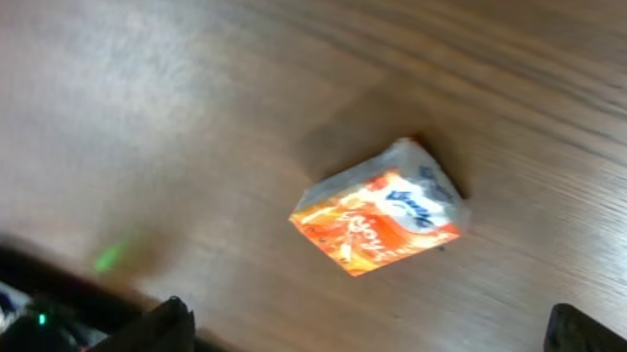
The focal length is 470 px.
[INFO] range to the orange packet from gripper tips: 12.0 cm
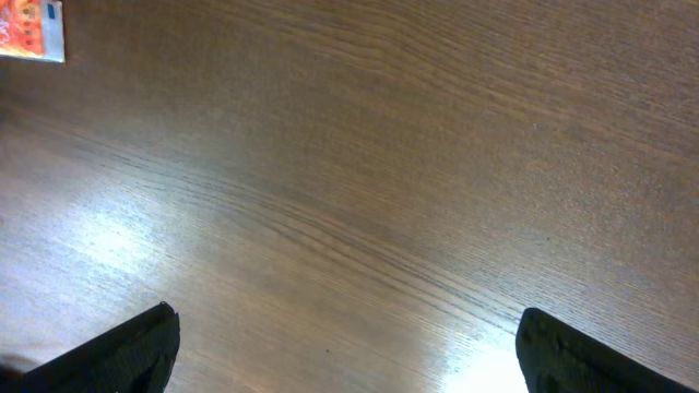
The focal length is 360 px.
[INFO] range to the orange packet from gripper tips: 38.7 cm
